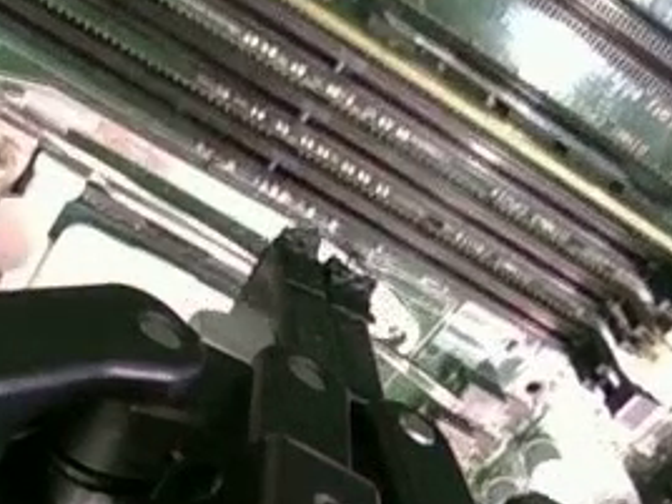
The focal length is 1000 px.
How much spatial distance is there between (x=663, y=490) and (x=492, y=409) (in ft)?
0.143

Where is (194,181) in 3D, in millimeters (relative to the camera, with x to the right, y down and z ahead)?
(-26, -12, 179)

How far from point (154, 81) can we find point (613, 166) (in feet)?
0.260

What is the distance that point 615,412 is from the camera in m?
0.187

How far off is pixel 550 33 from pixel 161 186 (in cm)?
7.0

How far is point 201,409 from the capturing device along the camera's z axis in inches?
4.33

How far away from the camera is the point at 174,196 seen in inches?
7.05

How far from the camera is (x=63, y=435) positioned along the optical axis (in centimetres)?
10.2

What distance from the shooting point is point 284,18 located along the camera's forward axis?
165 millimetres

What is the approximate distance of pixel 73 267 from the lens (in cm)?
17.8

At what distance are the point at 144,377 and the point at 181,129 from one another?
78 millimetres

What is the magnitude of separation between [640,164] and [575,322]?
0.032 m

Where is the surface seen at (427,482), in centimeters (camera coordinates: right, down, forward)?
(1.0, 2.6, 11.1)

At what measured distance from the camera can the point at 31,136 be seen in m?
0.169

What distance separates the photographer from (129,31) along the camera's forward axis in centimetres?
16.5

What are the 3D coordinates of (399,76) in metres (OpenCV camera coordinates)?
(0.010, -0.028, 0.171)

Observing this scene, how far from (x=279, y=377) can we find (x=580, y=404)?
4.44 inches

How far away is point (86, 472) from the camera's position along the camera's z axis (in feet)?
0.340
